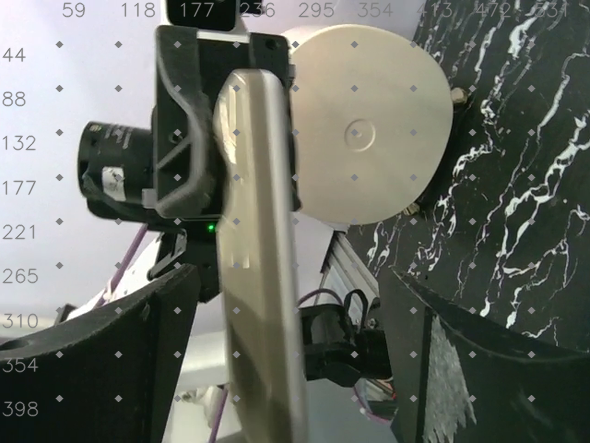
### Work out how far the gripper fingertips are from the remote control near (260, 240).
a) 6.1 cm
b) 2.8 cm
b) 2.8 cm

